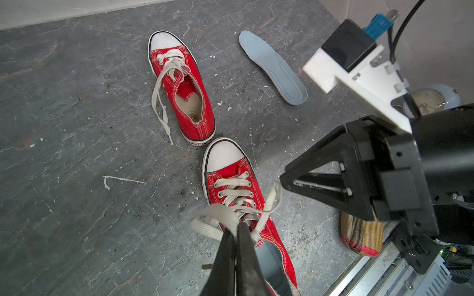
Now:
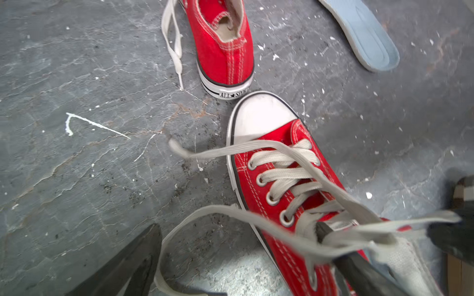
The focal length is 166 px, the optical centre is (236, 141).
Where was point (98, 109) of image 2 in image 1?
[121, 169]
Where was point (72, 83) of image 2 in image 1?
[101, 156]
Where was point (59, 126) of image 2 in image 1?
[100, 185]
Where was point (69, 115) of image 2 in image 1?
[104, 177]
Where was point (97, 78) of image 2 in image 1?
[116, 148]
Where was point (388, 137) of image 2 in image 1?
[305, 147]
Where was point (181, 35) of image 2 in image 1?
[165, 107]
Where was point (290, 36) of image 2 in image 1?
[237, 91]
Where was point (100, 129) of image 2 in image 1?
[126, 182]
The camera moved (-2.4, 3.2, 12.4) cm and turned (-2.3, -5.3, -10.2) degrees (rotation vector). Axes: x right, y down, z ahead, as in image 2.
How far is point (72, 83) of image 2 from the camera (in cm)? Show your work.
In image 1: (101, 156)
Lens distortion: small
Corrected for the turn = (101, 156) rotated by (2.3, 5.3, 10.2) degrees = (125, 127)
Parallax in x = 125 − 72 = 53 px
Pixels from centre = 125 − 236 = -111 px
Depth = (focal length × move right − pixels from centre × move ahead) ÷ parallax = (166 × (-2.4) − (-111) × 12.4) ÷ 53 = (-398.4 − (-1376.4)) ÷ 53 = 978 ÷ 53 = 18.5 cm
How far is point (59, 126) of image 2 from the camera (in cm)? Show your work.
In image 1: (100, 185)
Lens distortion: small
Corrected for the turn = (100, 185) rotated by (2.3, 5.3, 10.2) degrees = (120, 154)
Parallax in x = 120 − 59 = 61 px
Pixels from centre = 120 − 236 = -116 px
Depth = (focal length × move right − pixels from centre × move ahead) ÷ parallax = (166 × (-2.4) − (-116) × 12.4) ÷ 61 = (-398.4 − (-1438.4)) ÷ 61 = 1040 ÷ 61 = 17.0 cm
